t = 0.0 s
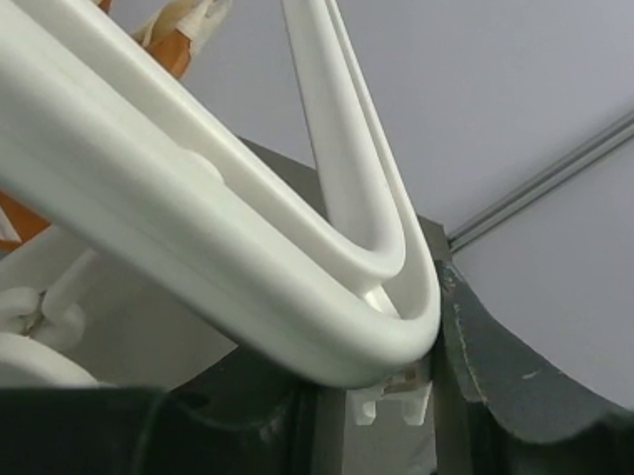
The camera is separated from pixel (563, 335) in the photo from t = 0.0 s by 98.5cm.
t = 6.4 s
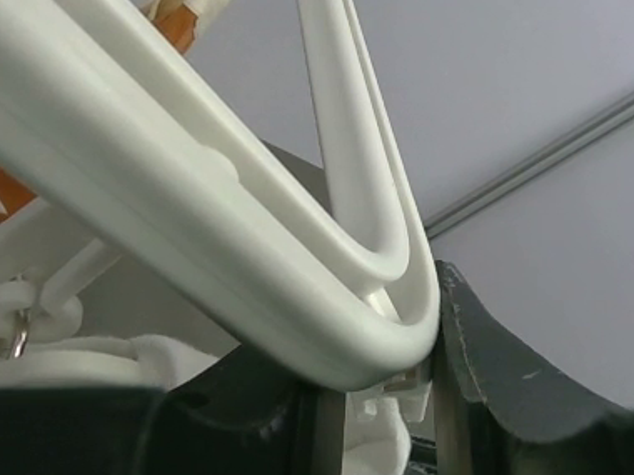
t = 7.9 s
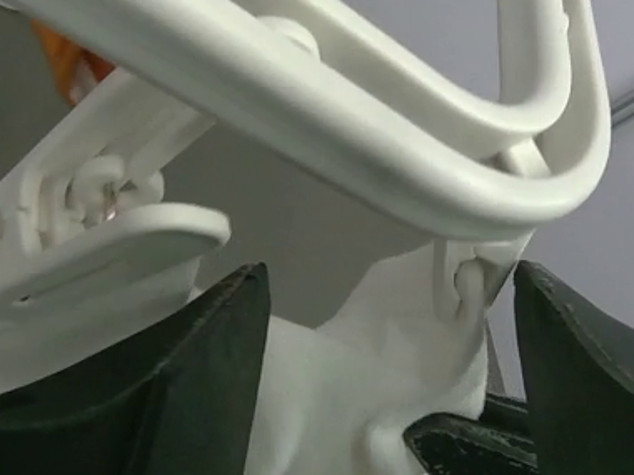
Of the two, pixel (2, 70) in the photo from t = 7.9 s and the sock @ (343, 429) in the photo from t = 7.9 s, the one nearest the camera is the sock @ (343, 429) in the photo from t = 7.9 s.
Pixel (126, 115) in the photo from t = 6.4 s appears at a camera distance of 7.0cm.
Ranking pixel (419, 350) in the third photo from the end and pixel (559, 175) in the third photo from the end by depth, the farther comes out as pixel (559, 175) in the third photo from the end.
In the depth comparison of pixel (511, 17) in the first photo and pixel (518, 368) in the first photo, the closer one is pixel (518, 368) in the first photo.
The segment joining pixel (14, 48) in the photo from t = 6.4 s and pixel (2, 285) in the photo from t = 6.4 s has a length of 10.9cm.
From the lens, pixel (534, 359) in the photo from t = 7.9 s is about 12.7cm away.
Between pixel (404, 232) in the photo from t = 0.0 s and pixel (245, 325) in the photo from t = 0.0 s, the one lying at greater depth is pixel (404, 232) in the photo from t = 0.0 s.
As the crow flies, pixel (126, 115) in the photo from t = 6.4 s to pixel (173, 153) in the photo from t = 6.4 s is 0.7cm.
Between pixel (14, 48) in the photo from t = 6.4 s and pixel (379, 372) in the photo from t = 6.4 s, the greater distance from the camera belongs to pixel (379, 372) in the photo from t = 6.4 s.
